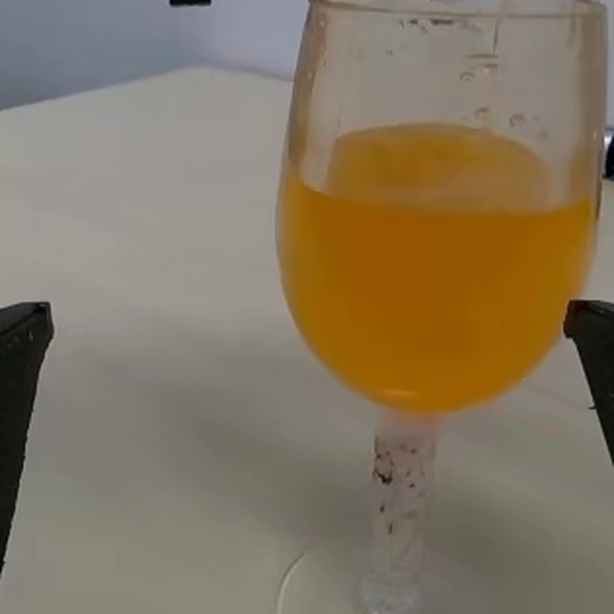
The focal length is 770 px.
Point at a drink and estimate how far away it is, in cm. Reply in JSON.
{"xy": [433, 264], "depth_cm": 15.5}
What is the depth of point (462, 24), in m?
0.142
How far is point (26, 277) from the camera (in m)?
0.423
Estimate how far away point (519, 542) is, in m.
0.248
